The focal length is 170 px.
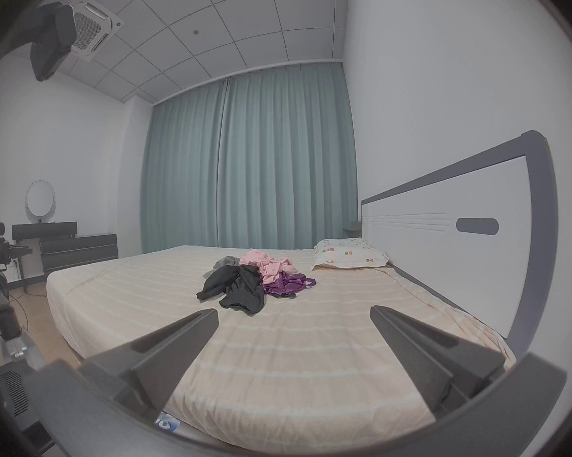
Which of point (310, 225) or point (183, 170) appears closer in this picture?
point (310, 225)

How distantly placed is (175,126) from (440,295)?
11.156ft

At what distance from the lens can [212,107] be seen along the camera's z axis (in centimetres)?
202.2

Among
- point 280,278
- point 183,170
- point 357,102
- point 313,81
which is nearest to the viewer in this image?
point 280,278

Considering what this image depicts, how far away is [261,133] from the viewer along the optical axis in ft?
6.299

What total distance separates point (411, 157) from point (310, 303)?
774 mm

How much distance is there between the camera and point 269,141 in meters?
1.911

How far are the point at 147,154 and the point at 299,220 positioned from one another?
2.826 metres

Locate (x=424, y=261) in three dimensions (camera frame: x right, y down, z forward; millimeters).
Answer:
(540, 130, 534)

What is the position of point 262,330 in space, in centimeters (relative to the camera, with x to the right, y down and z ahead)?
(-6.2, 26.7, 40.1)

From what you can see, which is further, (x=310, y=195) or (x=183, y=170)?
(x=183, y=170)

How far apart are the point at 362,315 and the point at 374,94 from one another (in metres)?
1.409

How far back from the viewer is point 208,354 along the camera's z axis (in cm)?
29.8

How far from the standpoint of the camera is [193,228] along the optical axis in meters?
2.139

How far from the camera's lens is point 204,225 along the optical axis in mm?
2108

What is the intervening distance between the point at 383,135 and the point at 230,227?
1835mm

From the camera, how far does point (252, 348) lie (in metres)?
0.331

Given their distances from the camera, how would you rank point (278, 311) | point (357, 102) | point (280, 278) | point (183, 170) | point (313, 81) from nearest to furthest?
point (278, 311)
point (280, 278)
point (357, 102)
point (313, 81)
point (183, 170)

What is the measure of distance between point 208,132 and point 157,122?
131.4cm

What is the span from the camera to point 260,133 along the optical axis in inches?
75.71

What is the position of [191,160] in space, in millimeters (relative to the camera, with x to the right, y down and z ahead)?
(-1343, -950, 2107)

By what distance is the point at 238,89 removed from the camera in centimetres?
194.3

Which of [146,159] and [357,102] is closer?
[357,102]
